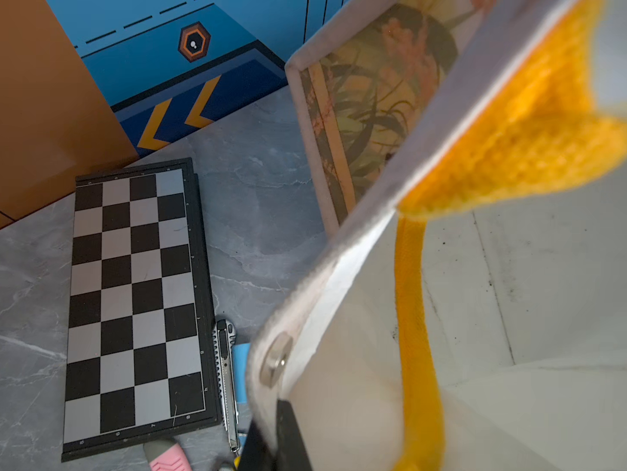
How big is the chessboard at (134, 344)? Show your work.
Physical size ≈ 31.4 cm
Edge pixels: (125, 168), (140, 442)
Apparent size = √((140 − 125)² + (442 − 168)²) = 274 px
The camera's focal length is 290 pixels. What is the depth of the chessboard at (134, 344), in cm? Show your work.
Distance from the camera = focal length × physical size / apparent size = 290 × 31.4 / 274 = 33.2 cm
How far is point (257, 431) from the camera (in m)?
0.079
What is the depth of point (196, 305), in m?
0.338
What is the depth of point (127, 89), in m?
0.385
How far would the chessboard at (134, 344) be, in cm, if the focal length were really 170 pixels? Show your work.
Distance from the camera = focal length × physical size / apparent size = 170 × 31.4 / 274 = 19.5 cm
